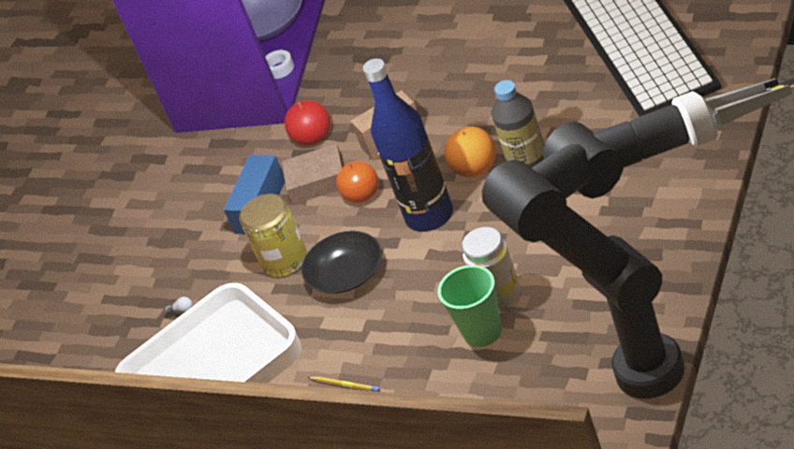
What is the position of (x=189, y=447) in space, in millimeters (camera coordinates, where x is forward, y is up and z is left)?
(2594, -282, 262)

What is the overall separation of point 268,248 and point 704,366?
1.254 metres

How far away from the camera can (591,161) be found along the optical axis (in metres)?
2.569

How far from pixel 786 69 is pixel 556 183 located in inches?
84.65

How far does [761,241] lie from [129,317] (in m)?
1.561

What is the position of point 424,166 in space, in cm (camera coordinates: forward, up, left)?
(298.3, 8.4, -4.0)

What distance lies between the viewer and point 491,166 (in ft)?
10.248

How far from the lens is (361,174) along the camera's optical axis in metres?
3.109

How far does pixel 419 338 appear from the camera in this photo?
291.5cm

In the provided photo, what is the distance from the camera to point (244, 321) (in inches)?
119.34

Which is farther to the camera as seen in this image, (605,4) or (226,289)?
(605,4)

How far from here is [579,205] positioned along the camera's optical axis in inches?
118.66

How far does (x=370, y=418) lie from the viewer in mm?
2420

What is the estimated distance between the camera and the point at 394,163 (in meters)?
2.968

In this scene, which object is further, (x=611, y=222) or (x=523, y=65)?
(x=523, y=65)

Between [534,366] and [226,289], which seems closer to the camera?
[534,366]

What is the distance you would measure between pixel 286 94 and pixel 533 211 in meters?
1.025
